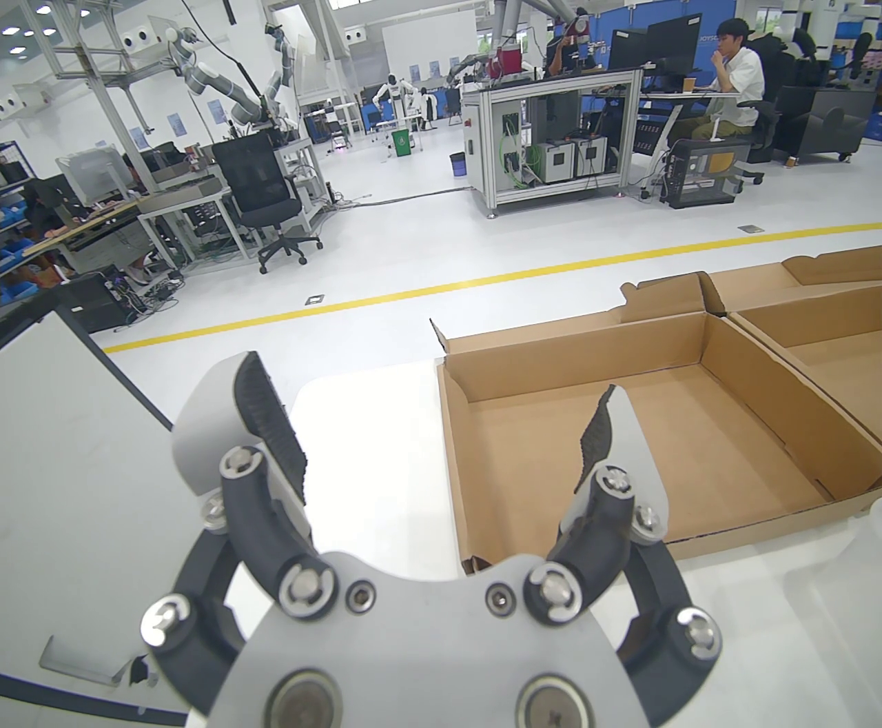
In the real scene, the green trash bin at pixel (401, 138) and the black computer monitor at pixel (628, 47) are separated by 157 inches, point to point.
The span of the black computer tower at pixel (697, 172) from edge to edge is 23 inches.
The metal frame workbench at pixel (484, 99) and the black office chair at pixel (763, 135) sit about 99 inches from each other.
